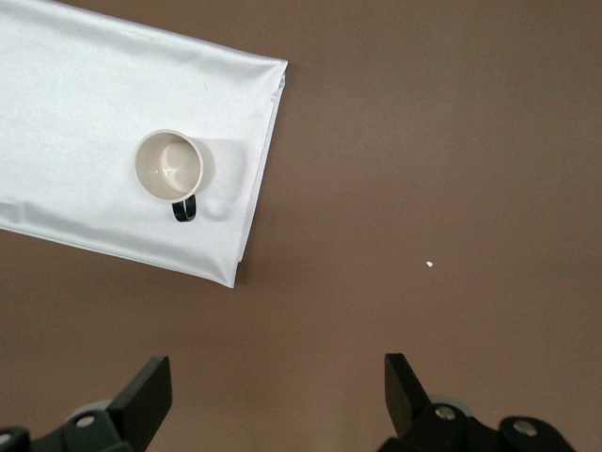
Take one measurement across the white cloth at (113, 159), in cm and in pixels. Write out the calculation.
True size: about 35.0 cm
Endpoints: (90, 250), (147, 26)
Size in the image = sqrt((147 - 90)^2 + (250 - 26)^2) = 231 px
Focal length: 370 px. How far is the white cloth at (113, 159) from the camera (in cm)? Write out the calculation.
Distance = focal length * true size / size in the image = 370 * 35.0 / 231 = 56.1 cm
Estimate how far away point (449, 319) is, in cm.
59.5
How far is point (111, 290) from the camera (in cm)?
59.2
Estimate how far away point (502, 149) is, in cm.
55.2
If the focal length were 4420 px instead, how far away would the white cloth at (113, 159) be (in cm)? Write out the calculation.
Distance = focal length * true size / size in the image = 4420 * 35.0 / 231 = 669.7 cm
